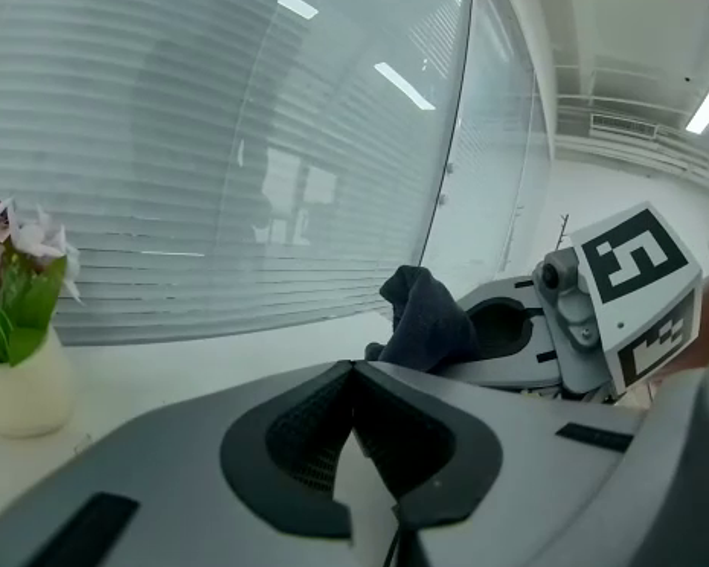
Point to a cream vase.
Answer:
(8, 392)

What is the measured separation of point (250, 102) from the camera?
245 mm

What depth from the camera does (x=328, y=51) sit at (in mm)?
268

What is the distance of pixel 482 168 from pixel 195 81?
0.93 metres

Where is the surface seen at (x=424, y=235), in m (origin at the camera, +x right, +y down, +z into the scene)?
(0.207, -0.138, 0.647)

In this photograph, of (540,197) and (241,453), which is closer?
(241,453)

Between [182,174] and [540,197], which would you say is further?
[540,197]

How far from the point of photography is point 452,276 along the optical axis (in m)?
0.89

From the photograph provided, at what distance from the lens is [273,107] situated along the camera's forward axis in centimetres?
26.8

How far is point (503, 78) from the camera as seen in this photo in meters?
0.68

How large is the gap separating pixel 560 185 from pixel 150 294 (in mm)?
3730

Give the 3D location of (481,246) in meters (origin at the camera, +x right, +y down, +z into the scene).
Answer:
(0.608, -0.166, 1.015)

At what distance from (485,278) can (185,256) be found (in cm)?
142.7

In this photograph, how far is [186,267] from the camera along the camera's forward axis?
0.29 metres

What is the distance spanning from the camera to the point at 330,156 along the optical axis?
0.36 metres

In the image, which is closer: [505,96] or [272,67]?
[272,67]

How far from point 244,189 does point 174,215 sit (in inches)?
4.14

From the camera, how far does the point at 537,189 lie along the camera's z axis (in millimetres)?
1788
